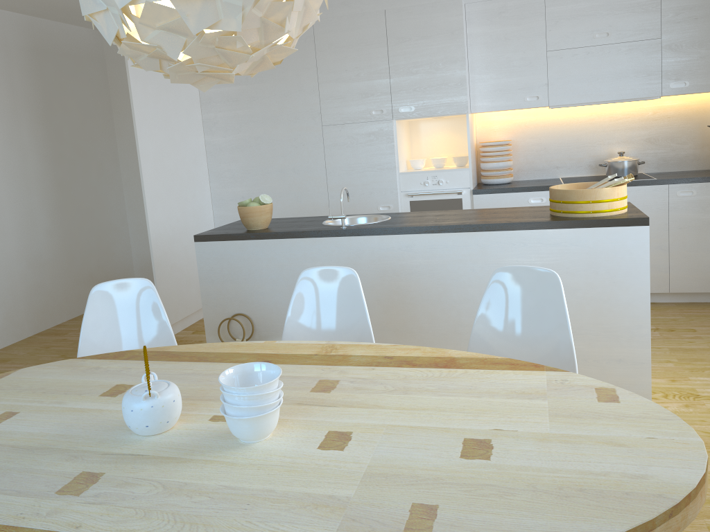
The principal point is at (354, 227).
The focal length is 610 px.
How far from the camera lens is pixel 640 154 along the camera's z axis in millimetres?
5008

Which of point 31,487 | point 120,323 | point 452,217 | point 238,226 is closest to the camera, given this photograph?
point 31,487

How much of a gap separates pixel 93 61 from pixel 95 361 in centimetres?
476

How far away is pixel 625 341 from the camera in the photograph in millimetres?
2978

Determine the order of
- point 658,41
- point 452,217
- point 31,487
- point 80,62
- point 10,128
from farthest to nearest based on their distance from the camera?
point 80,62 → point 10,128 → point 658,41 → point 452,217 → point 31,487

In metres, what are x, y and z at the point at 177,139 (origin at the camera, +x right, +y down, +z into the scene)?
(-1.45, -0.71, 4.99)

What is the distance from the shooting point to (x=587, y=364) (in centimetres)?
304

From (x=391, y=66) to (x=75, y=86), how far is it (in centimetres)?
308

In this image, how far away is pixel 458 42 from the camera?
4693 mm

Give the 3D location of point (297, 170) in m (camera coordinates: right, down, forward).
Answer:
(-0.49, -0.48, 5.21)

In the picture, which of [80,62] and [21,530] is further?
[80,62]

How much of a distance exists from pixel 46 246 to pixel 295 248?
3.11 metres

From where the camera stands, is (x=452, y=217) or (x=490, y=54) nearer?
(x=452, y=217)

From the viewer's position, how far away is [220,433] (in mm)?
1528

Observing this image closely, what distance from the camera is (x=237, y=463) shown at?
4.51 ft

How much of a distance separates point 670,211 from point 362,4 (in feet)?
9.20

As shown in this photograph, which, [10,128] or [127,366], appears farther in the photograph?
[10,128]

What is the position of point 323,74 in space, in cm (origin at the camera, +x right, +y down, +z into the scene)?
(-26, -125, 502)

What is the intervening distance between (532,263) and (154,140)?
9.98ft

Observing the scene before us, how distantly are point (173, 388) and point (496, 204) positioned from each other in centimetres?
364

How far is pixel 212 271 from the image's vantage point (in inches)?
139

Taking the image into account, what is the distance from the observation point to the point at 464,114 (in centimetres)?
490

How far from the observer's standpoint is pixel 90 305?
2.64m
